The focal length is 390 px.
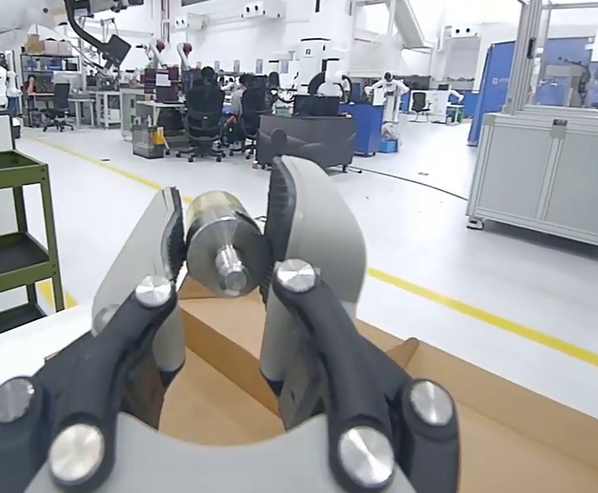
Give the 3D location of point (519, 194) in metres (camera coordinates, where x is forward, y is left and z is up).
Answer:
(2.618, -1.388, 0.335)

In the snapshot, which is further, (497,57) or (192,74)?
(497,57)

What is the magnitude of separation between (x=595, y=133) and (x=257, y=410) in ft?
8.523

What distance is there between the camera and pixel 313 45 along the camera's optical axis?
4.084 meters

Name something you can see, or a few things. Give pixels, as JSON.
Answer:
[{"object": "metal cylinder", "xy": [221, 252]}]

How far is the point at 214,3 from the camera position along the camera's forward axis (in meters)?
6.012

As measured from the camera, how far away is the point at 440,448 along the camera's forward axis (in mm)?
72

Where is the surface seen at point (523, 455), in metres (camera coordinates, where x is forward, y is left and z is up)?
(0.505, -0.256, -0.240)

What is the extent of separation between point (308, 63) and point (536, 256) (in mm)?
3027

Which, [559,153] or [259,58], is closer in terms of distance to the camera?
[559,153]

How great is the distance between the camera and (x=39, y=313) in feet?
4.661

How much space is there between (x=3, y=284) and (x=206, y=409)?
94.1 centimetres

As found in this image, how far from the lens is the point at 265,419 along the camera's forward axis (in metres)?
0.537

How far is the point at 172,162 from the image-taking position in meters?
4.390

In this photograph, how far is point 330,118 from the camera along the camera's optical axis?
12.489 feet

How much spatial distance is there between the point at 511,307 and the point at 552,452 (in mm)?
1604

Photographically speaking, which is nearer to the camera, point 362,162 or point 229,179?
point 229,179

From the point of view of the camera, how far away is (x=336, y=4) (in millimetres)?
5595
